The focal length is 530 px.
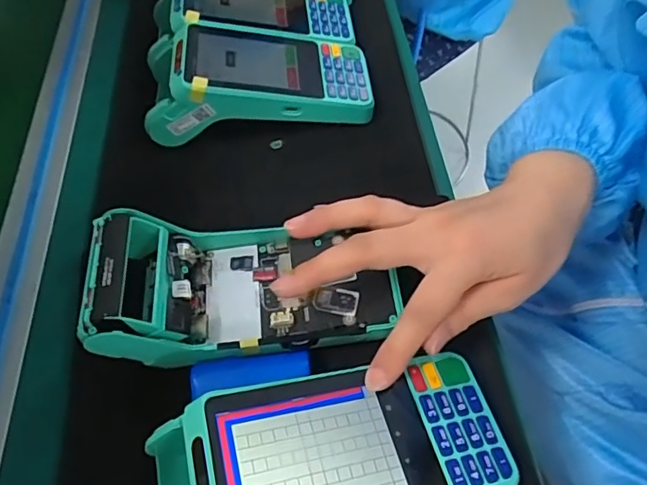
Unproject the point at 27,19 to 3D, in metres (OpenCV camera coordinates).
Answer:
(-0.690, -0.521, 1.225)

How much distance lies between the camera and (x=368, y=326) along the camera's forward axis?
294 mm

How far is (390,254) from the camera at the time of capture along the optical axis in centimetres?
26.6

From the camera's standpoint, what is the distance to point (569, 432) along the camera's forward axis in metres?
0.411

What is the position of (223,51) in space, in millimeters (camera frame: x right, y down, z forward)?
(-74, -141, 390)

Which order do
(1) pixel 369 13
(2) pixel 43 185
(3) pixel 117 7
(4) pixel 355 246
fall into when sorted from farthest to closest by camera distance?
(3) pixel 117 7 > (1) pixel 369 13 > (2) pixel 43 185 > (4) pixel 355 246

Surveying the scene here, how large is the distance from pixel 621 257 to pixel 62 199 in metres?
0.432

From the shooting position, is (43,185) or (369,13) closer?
(43,185)

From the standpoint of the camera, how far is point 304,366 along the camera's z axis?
11.46 inches

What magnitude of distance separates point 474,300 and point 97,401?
8.97 inches

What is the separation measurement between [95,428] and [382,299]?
7.28 inches

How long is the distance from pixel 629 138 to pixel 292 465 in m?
0.260

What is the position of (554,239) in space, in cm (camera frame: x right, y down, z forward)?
(11.9, -0.2, 27.6)

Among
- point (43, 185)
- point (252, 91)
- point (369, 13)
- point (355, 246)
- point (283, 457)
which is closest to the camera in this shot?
point (283, 457)

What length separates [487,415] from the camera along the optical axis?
0.873 ft

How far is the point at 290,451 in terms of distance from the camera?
238 mm

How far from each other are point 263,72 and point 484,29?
567mm

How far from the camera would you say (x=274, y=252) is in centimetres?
33.3

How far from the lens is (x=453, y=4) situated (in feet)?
2.590

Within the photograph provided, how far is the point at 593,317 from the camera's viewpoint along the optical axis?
1.291ft

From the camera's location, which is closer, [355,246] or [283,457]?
[283,457]

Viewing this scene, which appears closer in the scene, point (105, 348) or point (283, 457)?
point (283, 457)

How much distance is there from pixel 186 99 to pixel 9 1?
44.34 inches
